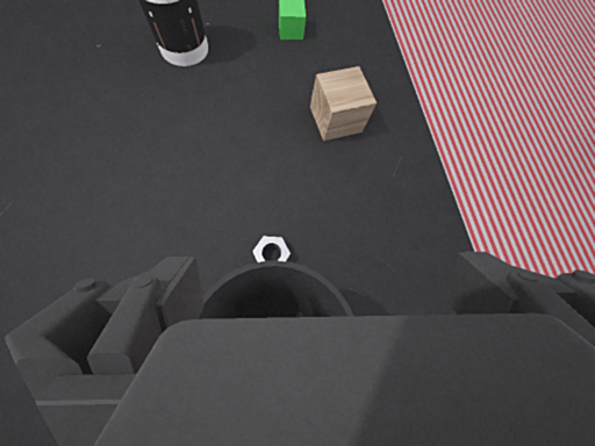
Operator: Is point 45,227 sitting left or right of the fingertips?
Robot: Left.
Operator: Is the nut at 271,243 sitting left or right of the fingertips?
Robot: Left.
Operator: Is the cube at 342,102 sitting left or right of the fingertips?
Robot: Right.
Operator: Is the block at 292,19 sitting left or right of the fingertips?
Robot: Left.
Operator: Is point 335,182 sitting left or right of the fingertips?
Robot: Right.
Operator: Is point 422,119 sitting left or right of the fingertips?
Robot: Right.
